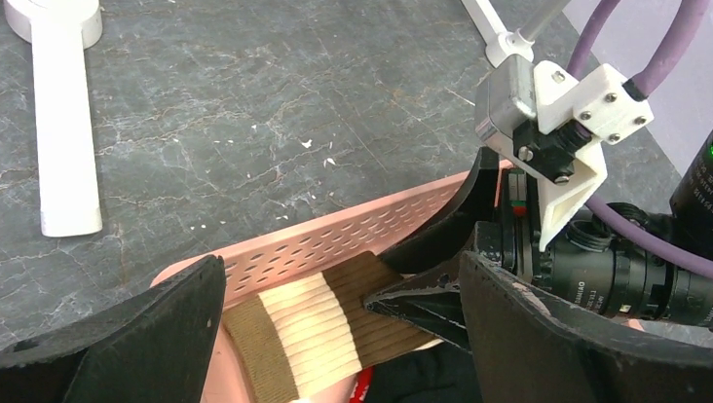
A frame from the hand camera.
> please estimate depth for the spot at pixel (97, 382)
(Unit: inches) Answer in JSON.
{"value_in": 2.8}
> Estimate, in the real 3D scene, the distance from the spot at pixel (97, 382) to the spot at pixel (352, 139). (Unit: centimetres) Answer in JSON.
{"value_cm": 33.1}
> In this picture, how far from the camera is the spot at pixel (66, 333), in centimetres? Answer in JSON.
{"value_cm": 8.1}
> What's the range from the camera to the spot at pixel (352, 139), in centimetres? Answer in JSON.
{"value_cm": 38.7}
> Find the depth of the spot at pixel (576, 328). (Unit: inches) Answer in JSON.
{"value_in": 3.3}
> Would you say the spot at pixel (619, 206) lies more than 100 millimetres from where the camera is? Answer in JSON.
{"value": true}
